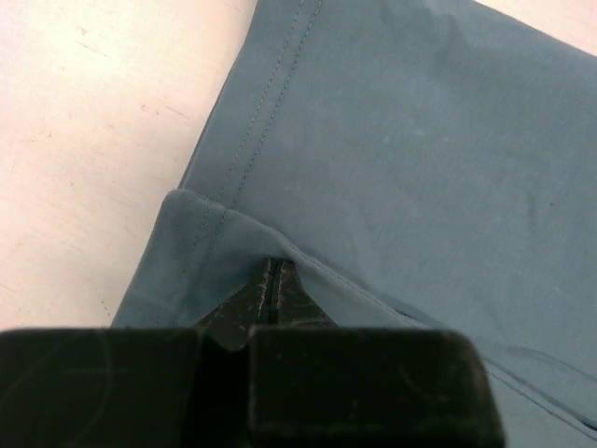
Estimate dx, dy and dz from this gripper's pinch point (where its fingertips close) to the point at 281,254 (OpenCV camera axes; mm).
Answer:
(1, -6, 2)

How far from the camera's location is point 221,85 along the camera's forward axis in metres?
0.155

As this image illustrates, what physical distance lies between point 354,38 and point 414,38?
2.5 cm

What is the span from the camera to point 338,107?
0.504 ft

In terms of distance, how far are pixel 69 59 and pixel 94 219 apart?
0.229ft

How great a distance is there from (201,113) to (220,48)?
29 millimetres

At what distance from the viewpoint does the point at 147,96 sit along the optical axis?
15.5 cm

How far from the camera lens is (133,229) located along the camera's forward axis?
0.156m

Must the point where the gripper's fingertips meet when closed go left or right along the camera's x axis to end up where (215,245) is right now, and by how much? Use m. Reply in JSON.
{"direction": "left", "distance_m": 0.026}

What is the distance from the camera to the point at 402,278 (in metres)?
0.152

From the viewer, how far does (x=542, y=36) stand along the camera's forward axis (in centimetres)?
15.1

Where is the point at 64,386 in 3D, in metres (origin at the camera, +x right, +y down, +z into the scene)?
(-0.020, 0.014, 0.032)

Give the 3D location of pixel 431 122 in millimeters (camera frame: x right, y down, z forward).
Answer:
(59, -44, 152)

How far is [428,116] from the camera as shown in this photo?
0.500 ft

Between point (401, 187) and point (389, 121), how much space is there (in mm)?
28

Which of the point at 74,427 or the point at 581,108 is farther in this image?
the point at 581,108

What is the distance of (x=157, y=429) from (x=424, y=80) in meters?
0.160

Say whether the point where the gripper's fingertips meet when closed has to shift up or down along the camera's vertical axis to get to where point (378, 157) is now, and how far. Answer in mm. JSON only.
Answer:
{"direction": "up", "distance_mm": 46}

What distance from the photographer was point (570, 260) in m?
0.151

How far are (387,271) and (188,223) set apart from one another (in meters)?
0.085

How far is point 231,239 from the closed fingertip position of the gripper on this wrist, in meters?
0.023

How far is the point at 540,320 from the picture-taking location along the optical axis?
0.151 meters

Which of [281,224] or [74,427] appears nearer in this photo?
[74,427]

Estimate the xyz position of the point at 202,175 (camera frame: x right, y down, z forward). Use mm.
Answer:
(-37, -22, 154)
